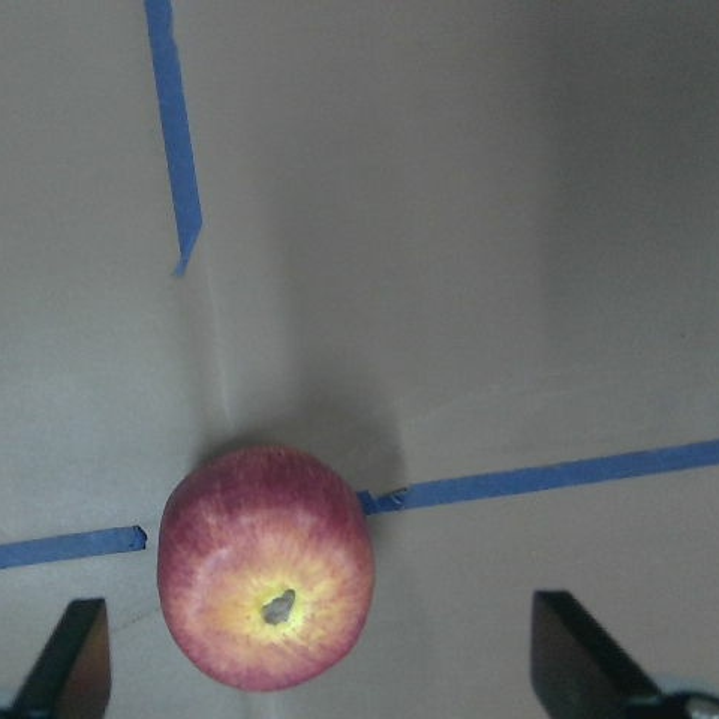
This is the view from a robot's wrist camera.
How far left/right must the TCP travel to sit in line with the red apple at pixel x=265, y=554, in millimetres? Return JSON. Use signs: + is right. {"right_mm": -11}
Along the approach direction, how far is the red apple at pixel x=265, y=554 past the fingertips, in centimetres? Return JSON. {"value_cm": 5}
